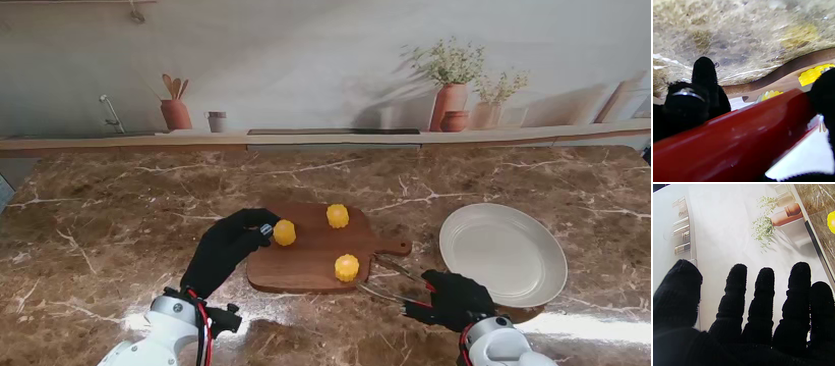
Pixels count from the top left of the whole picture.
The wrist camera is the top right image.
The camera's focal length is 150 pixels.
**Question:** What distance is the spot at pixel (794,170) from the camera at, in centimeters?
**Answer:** 70.9 cm

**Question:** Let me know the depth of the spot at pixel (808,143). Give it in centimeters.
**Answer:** 76.8 cm

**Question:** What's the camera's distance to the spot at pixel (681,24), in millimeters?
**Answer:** 86 mm

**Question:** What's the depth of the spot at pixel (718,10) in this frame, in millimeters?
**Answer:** 88 mm

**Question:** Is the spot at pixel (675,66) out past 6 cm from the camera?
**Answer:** yes

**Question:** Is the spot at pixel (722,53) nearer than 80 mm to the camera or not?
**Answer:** no

